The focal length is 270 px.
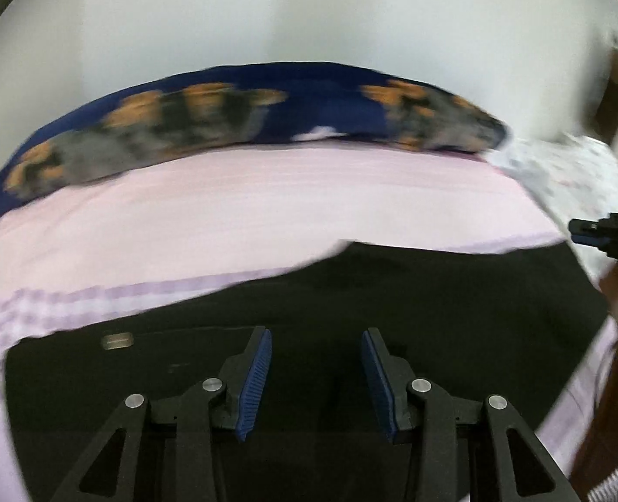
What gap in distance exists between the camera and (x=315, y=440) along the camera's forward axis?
4.83 inches

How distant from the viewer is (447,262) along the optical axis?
0.247 metres

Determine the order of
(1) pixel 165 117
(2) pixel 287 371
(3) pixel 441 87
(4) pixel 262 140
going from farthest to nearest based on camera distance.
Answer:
1. (3) pixel 441 87
2. (4) pixel 262 140
3. (1) pixel 165 117
4. (2) pixel 287 371

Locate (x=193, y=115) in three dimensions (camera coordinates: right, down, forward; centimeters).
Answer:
(-14.7, -17.4, 28.7)

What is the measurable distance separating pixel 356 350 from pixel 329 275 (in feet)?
0.214

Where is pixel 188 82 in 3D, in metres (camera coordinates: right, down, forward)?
(-0.161, -0.227, 0.281)

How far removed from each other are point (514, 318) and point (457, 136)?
398 mm

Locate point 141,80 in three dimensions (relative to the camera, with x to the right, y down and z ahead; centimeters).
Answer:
(-28.8, -29.6, 32.2)

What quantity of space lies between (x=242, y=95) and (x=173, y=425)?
35.5 centimetres

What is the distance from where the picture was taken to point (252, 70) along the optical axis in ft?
1.017

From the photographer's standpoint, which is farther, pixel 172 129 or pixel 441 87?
pixel 441 87

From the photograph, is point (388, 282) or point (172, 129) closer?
point (388, 282)

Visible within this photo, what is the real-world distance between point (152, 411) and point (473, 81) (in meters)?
0.808

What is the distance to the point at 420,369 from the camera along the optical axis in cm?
16.4

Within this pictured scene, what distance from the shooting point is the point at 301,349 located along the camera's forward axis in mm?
161

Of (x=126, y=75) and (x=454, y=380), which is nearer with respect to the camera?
(x=454, y=380)

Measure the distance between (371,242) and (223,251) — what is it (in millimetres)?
146

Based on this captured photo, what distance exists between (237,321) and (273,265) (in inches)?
2.88

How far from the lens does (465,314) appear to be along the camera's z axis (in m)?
0.203

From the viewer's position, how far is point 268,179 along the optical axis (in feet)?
1.037

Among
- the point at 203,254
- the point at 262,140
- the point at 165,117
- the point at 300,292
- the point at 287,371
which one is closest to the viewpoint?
the point at 287,371

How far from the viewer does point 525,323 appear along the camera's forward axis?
212 mm

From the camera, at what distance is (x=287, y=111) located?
0.330m
